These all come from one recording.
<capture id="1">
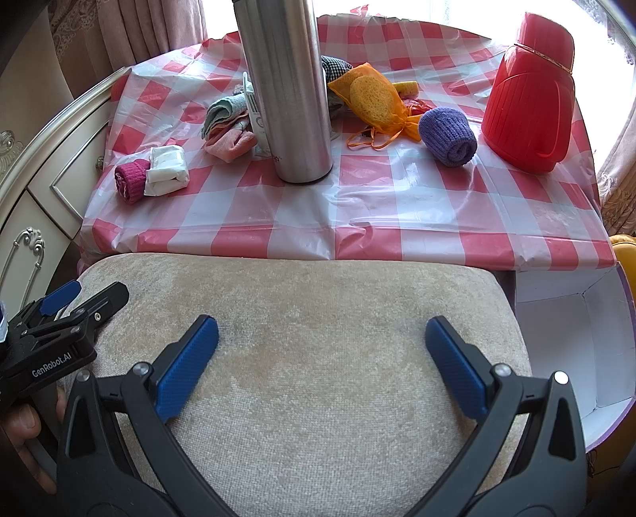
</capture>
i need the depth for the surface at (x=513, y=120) 20.6 cm
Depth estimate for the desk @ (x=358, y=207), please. 22.1 cm
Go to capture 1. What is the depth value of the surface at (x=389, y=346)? 11.2 cm
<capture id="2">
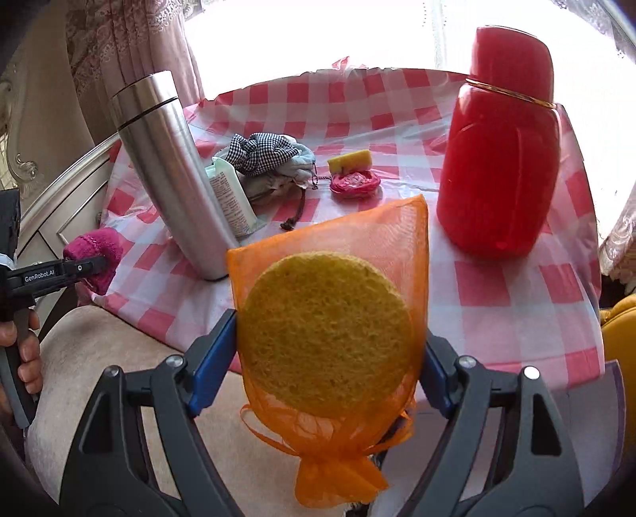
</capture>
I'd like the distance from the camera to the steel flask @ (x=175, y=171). 17.5 cm
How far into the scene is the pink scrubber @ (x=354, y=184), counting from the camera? 31.8 cm
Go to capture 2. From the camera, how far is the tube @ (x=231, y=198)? 26.6 cm
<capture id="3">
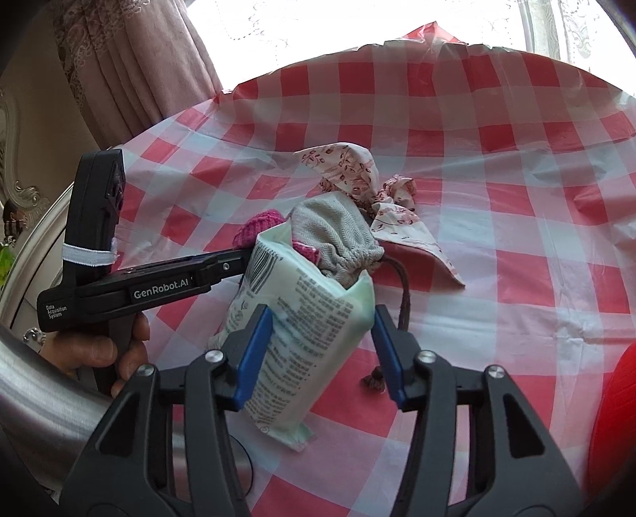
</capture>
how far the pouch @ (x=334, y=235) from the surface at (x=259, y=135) 32.4 cm
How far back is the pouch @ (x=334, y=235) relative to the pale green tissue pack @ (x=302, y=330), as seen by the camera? 7.5 cm
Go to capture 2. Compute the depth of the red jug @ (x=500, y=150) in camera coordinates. 14.5 cm
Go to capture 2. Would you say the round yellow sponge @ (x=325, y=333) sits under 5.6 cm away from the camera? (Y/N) N
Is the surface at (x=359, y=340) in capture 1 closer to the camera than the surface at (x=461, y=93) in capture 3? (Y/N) Y
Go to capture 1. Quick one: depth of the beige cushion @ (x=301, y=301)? 14.0 cm
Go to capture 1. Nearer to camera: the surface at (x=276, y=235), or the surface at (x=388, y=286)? the surface at (x=388, y=286)
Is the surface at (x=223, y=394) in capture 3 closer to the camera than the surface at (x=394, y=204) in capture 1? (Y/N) Y
